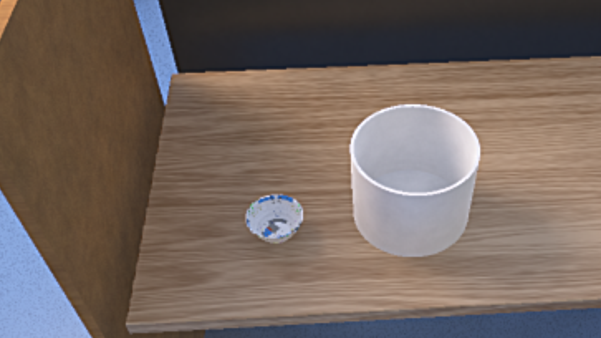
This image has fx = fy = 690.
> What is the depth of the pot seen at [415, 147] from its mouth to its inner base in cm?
15.2 centimeters
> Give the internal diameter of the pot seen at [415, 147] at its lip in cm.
19.9 centimeters
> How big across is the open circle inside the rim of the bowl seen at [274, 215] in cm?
9.4 centimeters
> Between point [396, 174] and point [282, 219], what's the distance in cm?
23.2 centimeters
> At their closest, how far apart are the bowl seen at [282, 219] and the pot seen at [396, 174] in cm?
8.8 centimeters
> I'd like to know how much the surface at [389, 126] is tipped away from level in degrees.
89°
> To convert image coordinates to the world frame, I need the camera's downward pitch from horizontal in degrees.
45°
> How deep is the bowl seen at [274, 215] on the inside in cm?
4.4 centimeters
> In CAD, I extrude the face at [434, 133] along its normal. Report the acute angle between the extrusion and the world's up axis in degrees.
89°
